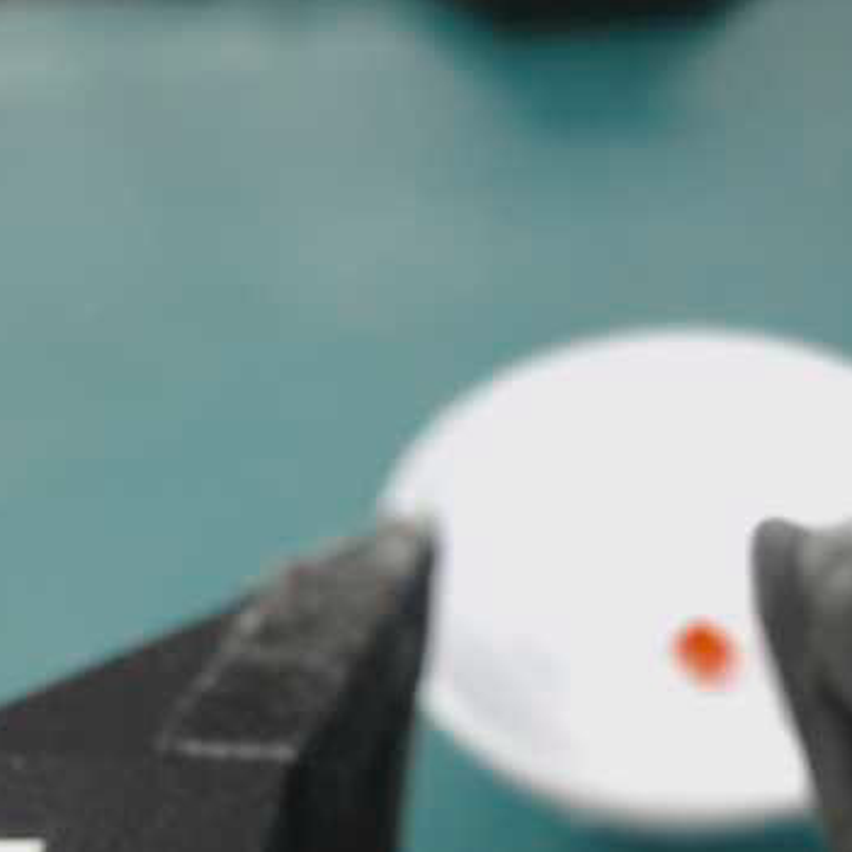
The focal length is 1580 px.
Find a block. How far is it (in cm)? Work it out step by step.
Pixel: (705, 649)
Endpoints: (682, 628), (726, 673)
Size in pixels = sqrt((726 - 682)^2 + (673 - 628)^2) = 63 px
Physical size ≈ 1.6 cm
Distance from the camera = focal length * physical size / size in pixels = 1580 * 1.6 / 63 = 40.1 cm
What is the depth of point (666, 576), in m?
0.45
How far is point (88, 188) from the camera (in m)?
0.64
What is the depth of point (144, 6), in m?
0.74
